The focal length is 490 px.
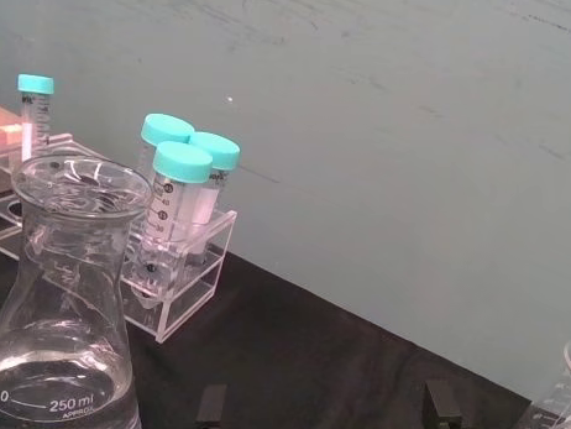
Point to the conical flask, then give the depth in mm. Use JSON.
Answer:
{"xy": [51, 354], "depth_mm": 182}

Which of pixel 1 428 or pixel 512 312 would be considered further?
pixel 512 312

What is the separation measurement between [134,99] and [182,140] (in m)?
0.496

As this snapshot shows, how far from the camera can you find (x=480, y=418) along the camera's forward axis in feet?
1.204

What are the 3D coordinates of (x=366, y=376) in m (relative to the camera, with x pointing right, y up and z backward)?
(0.061, -0.122, -0.363)

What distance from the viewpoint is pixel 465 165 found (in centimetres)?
63.2

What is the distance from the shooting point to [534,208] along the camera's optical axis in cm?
62.0

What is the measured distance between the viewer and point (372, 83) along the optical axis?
63.9 centimetres

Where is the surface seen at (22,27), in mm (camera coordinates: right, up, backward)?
(-432, 307, -804)

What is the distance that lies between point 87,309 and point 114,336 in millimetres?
18

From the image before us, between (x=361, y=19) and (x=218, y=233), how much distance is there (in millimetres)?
402

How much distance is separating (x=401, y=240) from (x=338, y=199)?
0.352 feet

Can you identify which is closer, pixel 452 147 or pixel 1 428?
pixel 1 428

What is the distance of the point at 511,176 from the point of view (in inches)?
24.28

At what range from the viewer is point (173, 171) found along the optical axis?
28.4 cm

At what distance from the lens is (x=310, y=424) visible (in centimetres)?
31.7

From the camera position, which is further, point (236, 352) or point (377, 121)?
point (377, 121)

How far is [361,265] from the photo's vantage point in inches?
28.62
